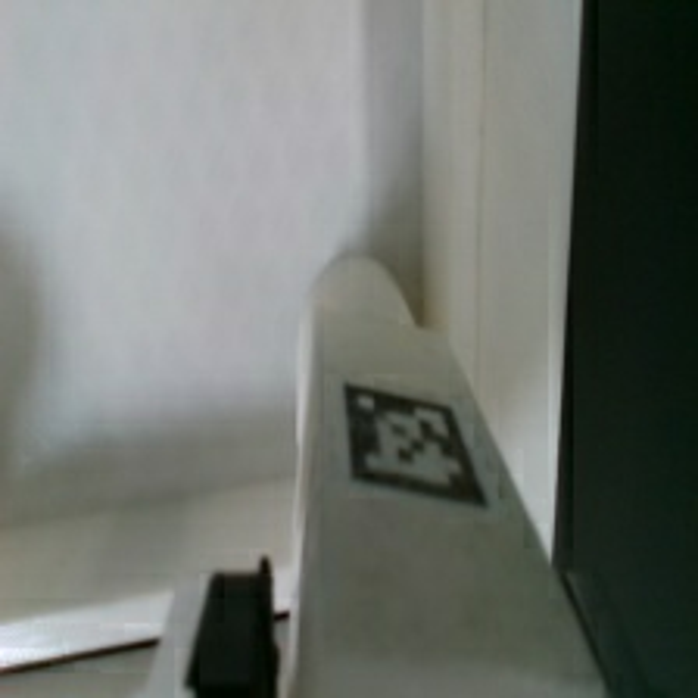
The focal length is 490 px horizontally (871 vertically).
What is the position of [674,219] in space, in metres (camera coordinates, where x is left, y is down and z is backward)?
(-0.092, -0.020, -0.141)

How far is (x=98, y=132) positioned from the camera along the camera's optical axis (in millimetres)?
120

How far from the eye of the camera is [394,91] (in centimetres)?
12.6

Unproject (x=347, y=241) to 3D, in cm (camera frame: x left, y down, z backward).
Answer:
(0.2, -1.5, -13.2)

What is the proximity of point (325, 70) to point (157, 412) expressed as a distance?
6.9 cm

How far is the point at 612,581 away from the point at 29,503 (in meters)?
0.177

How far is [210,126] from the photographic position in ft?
0.403

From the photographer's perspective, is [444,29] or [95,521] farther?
[95,521]

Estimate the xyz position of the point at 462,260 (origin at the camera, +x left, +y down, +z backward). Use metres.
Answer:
(-0.024, -0.010, -0.108)

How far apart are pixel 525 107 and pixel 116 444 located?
114 mm

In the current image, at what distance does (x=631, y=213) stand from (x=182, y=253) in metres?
0.124

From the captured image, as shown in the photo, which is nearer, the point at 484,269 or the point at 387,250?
the point at 484,269

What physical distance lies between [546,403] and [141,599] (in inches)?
4.02

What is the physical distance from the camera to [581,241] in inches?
5.51

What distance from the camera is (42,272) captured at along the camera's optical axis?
4.93 inches

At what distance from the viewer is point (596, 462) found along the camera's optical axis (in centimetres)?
15.4

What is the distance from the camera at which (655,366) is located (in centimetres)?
15.0

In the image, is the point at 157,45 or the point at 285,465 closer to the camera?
the point at 157,45

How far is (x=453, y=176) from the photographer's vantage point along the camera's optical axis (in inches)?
4.10

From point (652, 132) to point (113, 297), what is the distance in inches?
5.78

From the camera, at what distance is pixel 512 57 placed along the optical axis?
0.329 ft
